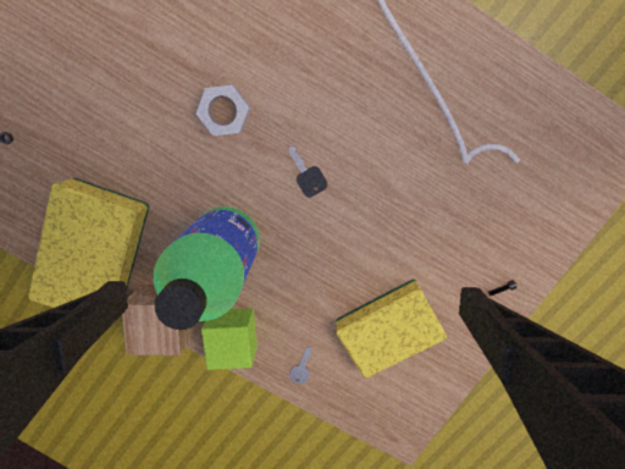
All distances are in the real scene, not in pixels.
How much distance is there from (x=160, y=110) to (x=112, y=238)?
0.118 meters

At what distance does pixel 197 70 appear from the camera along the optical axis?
1.327 feet

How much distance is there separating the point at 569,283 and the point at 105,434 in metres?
0.497

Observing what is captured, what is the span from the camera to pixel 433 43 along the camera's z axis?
395mm

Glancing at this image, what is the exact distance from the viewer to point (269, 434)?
502 mm

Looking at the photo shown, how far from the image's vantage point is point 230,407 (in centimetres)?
49.4

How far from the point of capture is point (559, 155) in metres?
0.418

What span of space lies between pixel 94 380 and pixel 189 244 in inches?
10.09

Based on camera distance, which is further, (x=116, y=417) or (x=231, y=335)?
(x=116, y=417)

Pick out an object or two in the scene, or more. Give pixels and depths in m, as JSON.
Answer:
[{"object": "sponge", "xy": [390, 329], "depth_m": 0.433}, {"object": "bottle", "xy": [205, 268], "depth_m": 0.318}, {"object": "block", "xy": [149, 327], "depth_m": 0.417}, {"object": "cube", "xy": [230, 340], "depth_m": 0.426}, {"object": "key", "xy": [308, 176], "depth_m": 0.423}, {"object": "nut", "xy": [209, 110], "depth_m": 0.399}]

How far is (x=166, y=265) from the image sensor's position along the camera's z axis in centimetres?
32.3

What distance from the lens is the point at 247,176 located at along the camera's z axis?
0.428m

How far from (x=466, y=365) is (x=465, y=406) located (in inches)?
1.88

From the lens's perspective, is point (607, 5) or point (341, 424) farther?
point (341, 424)

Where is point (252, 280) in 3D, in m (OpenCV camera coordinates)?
(-0.058, 0.044, 0.455)

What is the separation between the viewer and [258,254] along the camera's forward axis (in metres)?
0.448

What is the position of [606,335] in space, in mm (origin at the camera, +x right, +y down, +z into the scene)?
(288, 99, 465)

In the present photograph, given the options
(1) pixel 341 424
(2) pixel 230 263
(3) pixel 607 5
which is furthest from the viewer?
(1) pixel 341 424
